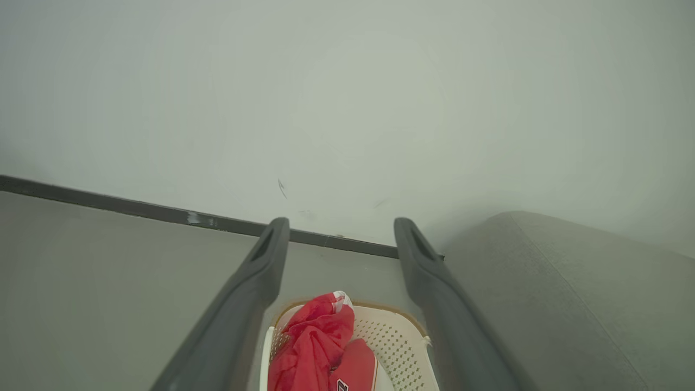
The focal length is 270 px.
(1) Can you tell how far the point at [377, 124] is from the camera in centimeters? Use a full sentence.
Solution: The point at [377, 124] appears at a camera distance of 56.4 cm.
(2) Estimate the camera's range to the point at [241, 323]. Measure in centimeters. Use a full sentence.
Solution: The camera sees the point at [241, 323] at a depth of 6.3 cm.
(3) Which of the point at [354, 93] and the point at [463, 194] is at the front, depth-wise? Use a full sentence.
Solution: Of the point at [354, 93] and the point at [463, 194], the camera is closer to the point at [354, 93].
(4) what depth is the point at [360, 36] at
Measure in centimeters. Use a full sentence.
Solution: Seen from the camera, the point at [360, 36] lies at a depth of 46.3 cm.
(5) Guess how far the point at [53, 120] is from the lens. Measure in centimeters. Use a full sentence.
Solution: The range from the camera to the point at [53, 120] is 49.2 cm.
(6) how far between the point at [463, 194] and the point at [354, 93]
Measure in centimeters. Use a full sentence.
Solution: distance from the point at [463, 194] to the point at [354, 93] is roughly 39.7 cm
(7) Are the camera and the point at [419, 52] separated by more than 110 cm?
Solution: No.
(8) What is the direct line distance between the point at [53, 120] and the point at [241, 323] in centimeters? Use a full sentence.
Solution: In the real scene, the point at [53, 120] and the point at [241, 323] are separated by 72.5 cm, point to point.
